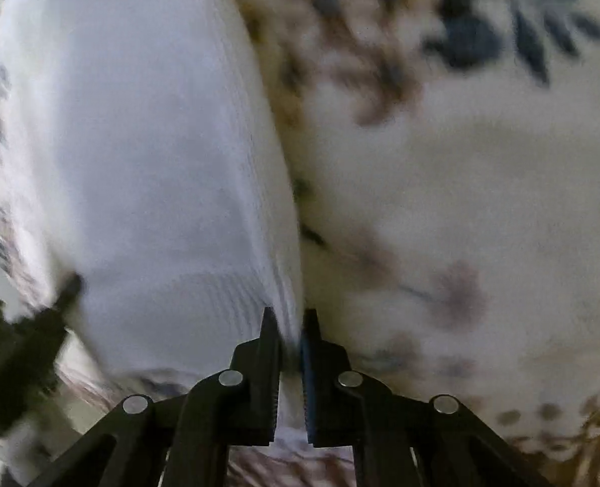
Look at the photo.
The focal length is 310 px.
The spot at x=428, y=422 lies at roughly 6.4 cm from the camera.
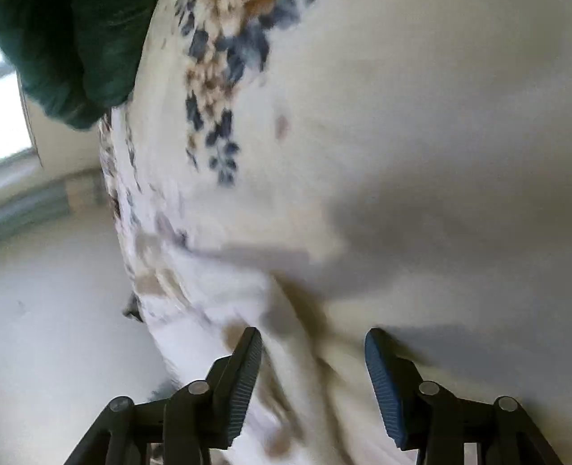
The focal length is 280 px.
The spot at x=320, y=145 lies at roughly 10.0 cm from the camera.
